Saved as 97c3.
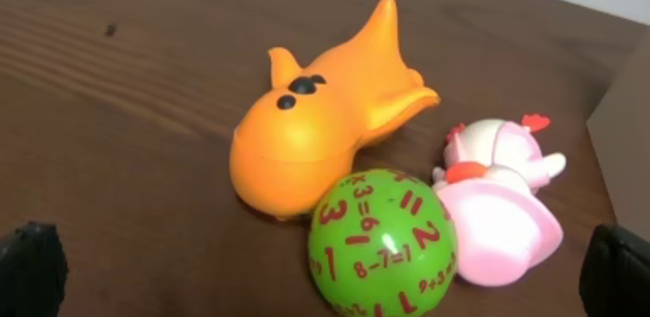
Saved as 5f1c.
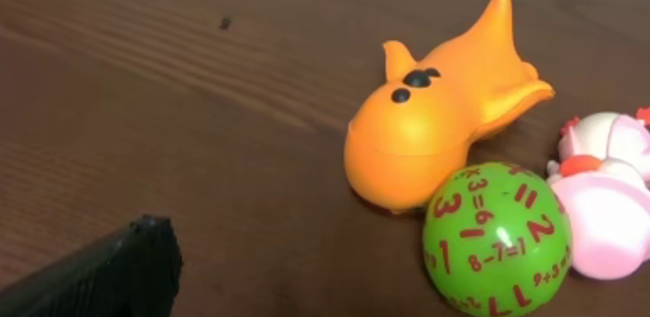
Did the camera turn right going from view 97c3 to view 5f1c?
no
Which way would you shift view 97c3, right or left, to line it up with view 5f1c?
right
